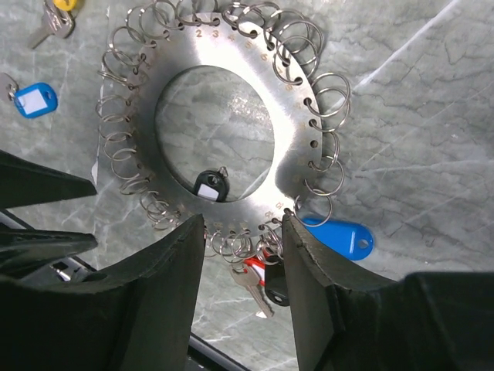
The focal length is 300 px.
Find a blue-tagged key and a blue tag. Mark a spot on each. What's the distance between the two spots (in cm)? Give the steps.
Blue-tagged key: pixel (349, 239), depth ≈ 17.9 cm
Blue tag: pixel (35, 100), depth ≈ 23.9 cm
Gap in the image plane ≈ 25.1 cm
Depth gap = 23.9 - 17.9 = 6.0 cm
Total distance = √(gap in the image plane² + depth gap²) = √(25.1² + 6.0²) = 25.8 cm
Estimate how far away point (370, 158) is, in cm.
16.2
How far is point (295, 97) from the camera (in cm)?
16.5
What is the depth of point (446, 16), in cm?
12.8
